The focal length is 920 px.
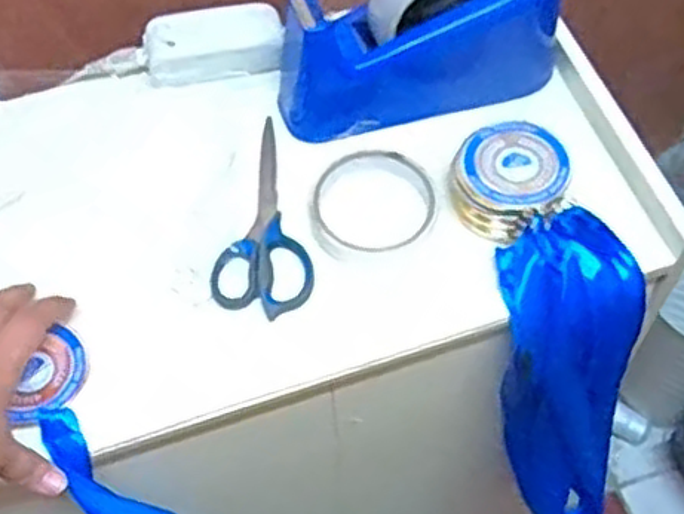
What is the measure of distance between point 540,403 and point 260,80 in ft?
1.053

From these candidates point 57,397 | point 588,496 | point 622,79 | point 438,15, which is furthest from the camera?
point 622,79

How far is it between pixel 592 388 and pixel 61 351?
374 mm

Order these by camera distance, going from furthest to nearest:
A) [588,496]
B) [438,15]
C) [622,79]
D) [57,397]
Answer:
[622,79], [588,496], [438,15], [57,397]

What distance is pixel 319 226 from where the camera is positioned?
0.642 metres

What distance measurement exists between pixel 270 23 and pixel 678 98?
895 millimetres

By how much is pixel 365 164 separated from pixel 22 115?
265mm

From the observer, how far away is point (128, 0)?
90.4 cm

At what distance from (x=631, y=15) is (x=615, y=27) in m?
0.024

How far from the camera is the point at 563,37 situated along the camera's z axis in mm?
699

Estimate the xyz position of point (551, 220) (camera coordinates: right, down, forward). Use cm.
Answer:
(13.8, -2.4, 60.7)

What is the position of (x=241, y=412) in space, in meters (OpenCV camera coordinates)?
(-0.065, 0.100, 0.592)

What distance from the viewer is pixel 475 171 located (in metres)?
0.626

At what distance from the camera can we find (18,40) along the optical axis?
899mm

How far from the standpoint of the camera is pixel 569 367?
0.648 meters

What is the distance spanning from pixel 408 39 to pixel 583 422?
0.315 m

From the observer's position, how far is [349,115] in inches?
26.94

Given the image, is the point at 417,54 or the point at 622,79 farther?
the point at 622,79

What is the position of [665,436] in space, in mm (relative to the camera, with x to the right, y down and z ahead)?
(488, 270, 1381)

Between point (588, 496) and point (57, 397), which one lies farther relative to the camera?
point (588, 496)

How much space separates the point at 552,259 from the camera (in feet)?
1.971

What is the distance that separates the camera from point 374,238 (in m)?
0.636

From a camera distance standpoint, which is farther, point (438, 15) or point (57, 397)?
point (438, 15)
